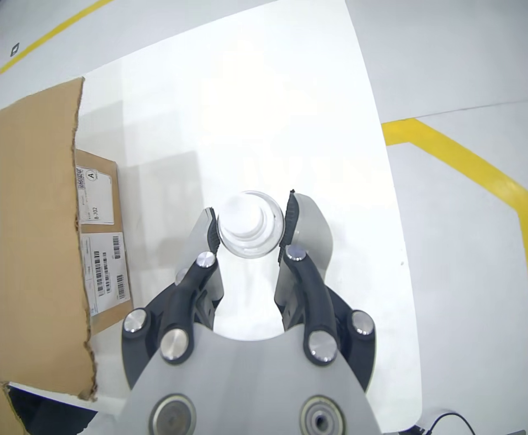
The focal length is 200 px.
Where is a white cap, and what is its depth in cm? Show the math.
Location: (250, 219)
Opposite edges: (218, 224), (283, 224)
Size in the image = 283 - 218 = 65 px
Real size ≈ 3.5 cm
Depth = focal length · real size / size in the image = 200 · 3.5 / 65 = 10.8 cm
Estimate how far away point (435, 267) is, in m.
0.684
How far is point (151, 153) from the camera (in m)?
0.295
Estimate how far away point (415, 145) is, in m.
0.729
